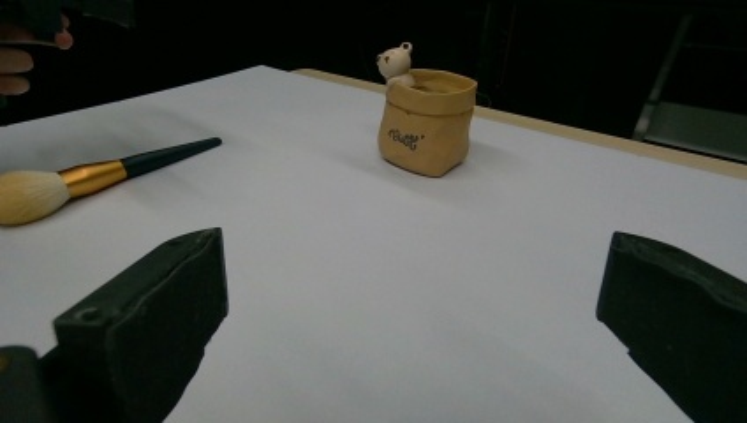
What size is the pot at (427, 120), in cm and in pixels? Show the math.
Actual size ≈ 7.6 cm
Edge pixels: (383, 115), (469, 129)
Size in the image = √((469 - 383)² + (129 - 115)²) = 87 px
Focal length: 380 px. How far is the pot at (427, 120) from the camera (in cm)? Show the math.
Depth = focal length · actual size / size in the image = 380 · 7.6 / 87 = 33.2 cm
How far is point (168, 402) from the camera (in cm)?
6.8
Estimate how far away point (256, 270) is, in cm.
24.8
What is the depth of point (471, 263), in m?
0.249
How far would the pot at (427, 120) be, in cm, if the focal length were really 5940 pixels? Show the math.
Depth = focal length · actual size / size in the image = 5940 · 7.6 / 87 = 518.9 cm
